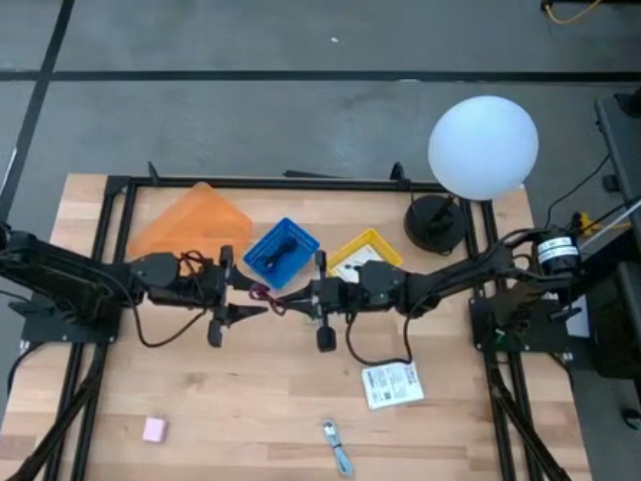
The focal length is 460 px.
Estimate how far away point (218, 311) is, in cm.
78.9
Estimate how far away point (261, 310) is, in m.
0.814
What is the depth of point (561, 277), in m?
0.674
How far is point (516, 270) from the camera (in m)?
0.692
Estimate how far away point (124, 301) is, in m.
0.793
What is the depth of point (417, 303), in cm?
81.4
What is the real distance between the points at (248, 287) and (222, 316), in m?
0.083
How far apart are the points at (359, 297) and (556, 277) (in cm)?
31.5
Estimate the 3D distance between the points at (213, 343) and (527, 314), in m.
0.601
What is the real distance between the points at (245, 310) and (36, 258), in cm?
34.3
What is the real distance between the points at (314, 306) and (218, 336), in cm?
19.3
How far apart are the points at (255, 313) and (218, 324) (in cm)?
7.8
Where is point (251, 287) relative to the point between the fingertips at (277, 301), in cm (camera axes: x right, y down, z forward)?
-4.7, -2.9, -3.0
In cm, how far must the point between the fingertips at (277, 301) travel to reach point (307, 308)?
6.4
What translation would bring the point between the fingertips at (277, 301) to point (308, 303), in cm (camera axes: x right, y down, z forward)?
5.9, 0.0, -2.8
